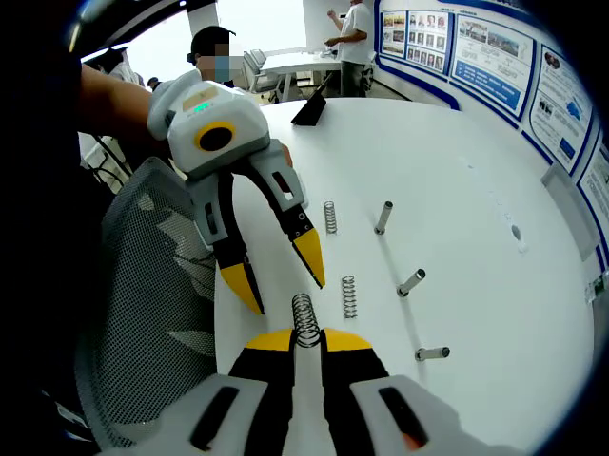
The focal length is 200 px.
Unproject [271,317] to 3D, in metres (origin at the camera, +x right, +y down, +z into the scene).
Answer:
(-0.044, 0.100, 0.224)

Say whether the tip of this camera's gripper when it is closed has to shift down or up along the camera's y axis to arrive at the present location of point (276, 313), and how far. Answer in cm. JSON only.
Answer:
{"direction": "down", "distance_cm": 3.4}

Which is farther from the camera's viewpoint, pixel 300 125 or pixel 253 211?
pixel 300 125

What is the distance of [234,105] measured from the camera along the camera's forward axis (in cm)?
9.6

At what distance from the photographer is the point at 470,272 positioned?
231 millimetres

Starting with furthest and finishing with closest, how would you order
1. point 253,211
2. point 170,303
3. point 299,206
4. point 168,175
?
point 253,211 > point 168,175 > point 170,303 > point 299,206

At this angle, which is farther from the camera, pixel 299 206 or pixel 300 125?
pixel 300 125

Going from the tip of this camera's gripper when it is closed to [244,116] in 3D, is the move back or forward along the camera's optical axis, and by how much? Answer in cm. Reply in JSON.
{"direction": "back", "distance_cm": 2.0}

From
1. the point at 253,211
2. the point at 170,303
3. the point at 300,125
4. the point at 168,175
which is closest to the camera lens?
the point at 170,303

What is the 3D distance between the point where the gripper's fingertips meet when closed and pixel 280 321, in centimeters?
11.0

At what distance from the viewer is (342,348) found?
8.1cm

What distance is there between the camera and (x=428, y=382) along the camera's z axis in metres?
0.16

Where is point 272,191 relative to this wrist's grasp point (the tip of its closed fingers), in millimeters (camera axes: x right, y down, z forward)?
(-32, -96, 28)

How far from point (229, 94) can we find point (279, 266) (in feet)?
0.70

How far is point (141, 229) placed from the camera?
0.644 ft

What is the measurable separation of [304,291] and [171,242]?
0.20m

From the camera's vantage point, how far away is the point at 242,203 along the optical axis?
333 millimetres

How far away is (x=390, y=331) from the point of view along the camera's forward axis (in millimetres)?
204

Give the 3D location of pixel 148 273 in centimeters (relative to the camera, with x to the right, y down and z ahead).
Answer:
(-20.3, 4.9, 19.3)

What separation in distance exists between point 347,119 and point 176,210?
502 mm

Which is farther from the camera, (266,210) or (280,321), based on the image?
(266,210)

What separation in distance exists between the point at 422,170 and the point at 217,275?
434 mm

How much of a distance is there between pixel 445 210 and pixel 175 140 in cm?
39.1

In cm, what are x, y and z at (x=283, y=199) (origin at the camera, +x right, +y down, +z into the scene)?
(-2.0, -2.8, 15.4)

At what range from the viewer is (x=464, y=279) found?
226 millimetres

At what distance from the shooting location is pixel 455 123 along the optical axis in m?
0.55

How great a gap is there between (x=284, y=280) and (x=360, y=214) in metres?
0.15
